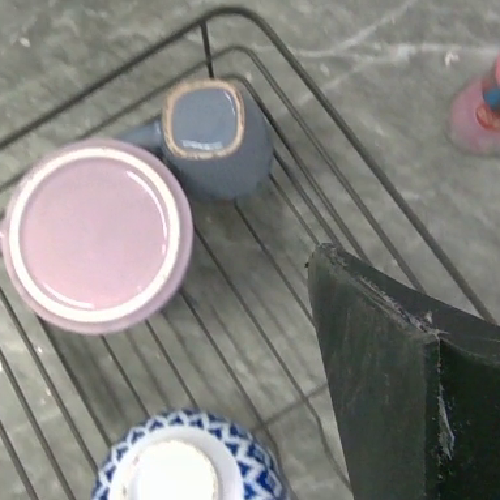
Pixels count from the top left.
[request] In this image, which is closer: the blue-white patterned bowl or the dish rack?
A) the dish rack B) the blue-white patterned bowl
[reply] B
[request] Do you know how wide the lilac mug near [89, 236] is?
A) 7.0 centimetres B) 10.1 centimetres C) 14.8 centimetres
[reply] B
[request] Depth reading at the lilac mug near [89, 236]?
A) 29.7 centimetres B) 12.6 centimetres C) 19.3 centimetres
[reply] A
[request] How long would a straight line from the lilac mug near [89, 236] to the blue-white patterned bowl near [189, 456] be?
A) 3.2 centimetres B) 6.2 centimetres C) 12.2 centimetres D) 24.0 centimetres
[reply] C
